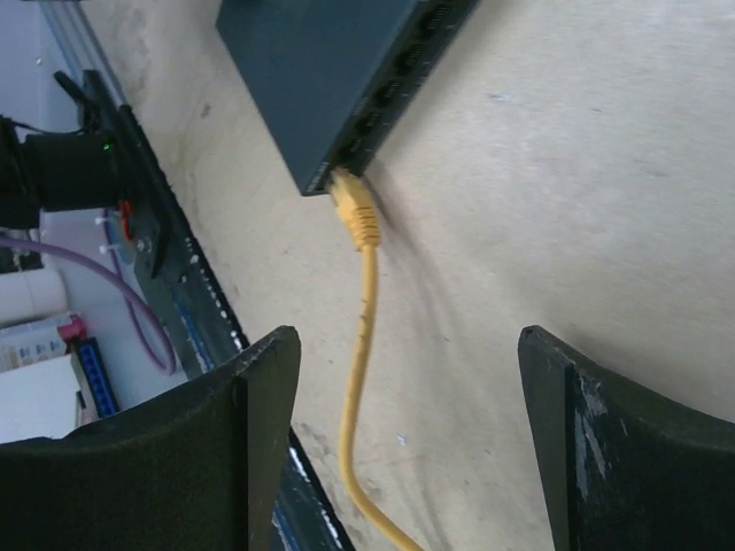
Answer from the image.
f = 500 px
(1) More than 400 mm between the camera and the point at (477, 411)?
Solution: No
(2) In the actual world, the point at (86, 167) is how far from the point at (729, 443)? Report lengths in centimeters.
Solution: 46.8 cm
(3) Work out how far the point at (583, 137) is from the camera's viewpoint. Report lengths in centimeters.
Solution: 13.5 cm
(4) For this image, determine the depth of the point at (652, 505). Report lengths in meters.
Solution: 0.064 m
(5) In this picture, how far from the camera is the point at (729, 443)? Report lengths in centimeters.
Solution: 5.9 cm
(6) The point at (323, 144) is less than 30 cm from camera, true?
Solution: Yes
